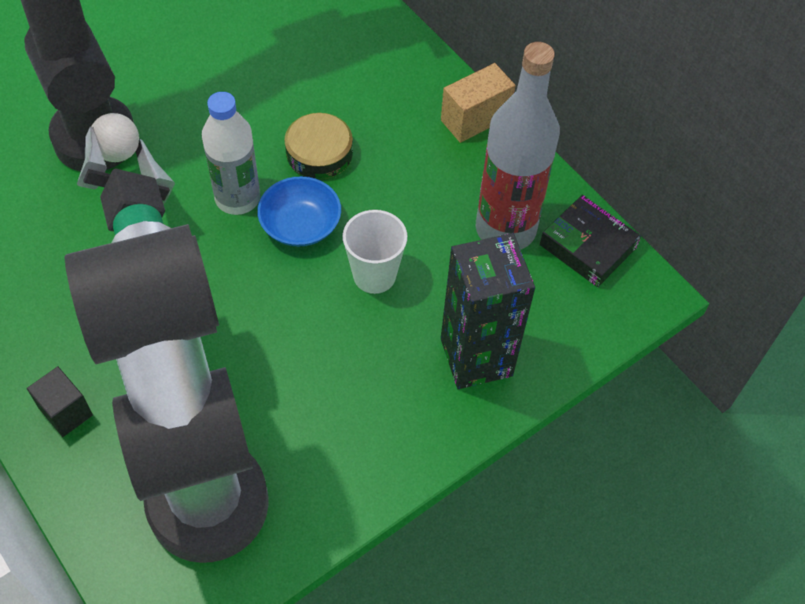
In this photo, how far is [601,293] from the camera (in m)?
1.296

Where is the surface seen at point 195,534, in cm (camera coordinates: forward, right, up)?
(109.6, -20.9, -23.4)

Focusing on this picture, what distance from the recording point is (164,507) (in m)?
1.109

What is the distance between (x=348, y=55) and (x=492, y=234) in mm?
360

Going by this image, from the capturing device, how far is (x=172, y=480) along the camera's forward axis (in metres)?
0.955

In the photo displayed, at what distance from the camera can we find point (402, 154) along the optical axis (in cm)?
139.6

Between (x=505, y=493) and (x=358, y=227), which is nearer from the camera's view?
(x=358, y=227)

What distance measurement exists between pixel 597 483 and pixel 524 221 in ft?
2.289

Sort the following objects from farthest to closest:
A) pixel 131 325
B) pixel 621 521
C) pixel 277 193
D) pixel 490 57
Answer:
1. pixel 490 57
2. pixel 621 521
3. pixel 277 193
4. pixel 131 325

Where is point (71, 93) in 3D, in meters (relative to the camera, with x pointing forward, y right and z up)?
(1.251, -0.380, 0.239)

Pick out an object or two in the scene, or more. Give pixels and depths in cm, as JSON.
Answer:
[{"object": "block", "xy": [60, 401], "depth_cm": 114.8}, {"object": "bottle", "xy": [520, 154], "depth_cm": 116.4}]

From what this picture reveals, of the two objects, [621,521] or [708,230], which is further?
[621,521]

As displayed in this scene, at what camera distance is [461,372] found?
1190 mm

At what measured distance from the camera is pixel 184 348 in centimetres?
92.0

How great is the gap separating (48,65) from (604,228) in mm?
671

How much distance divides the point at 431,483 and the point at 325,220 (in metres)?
0.360

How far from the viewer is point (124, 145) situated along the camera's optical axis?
4.136ft

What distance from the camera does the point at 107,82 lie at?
1.262 metres
